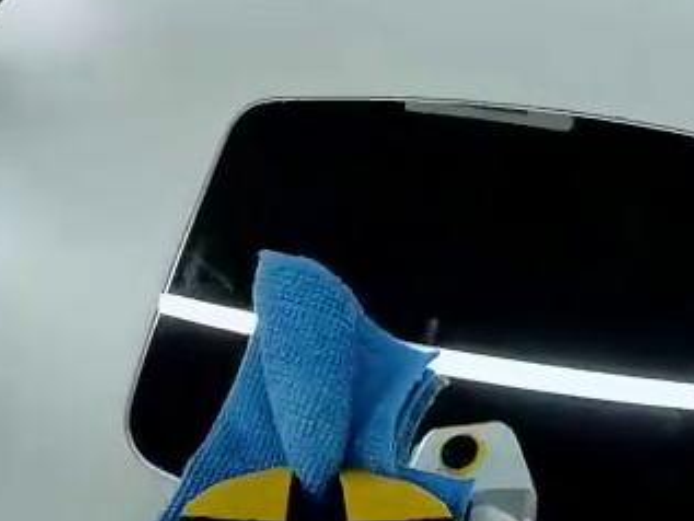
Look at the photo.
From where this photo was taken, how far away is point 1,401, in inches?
Roughly 7.0 in.

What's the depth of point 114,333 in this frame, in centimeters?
Point 114,333 sits about 17.5 cm away.

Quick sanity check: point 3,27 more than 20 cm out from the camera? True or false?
true

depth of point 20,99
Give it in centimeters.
Around 29.9 cm.

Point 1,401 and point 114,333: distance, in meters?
About 0.086 m apart.

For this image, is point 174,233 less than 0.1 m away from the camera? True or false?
false

